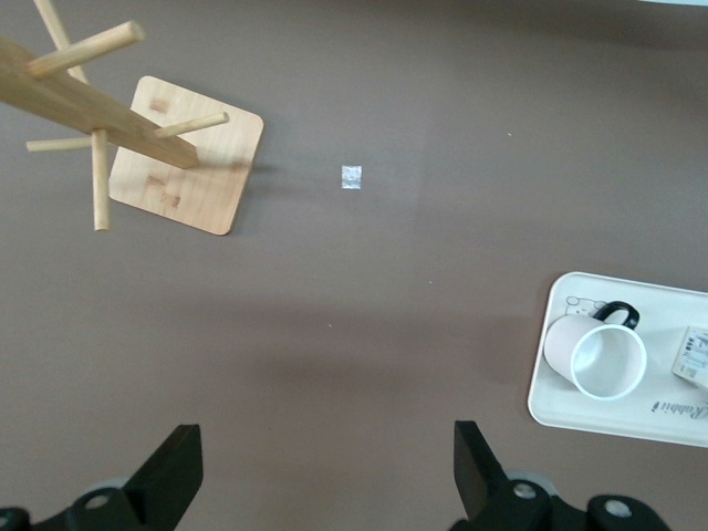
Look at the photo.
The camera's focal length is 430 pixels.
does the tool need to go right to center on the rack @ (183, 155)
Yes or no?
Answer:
no
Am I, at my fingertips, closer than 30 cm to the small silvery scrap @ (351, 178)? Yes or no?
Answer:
no
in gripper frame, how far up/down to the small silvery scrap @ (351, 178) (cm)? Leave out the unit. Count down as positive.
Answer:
-15
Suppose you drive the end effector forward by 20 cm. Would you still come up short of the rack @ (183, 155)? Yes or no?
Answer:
yes
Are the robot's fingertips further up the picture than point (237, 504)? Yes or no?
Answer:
yes
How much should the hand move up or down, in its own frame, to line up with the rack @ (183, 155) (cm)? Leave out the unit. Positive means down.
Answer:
-16
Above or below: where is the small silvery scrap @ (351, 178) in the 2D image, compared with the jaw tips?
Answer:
above
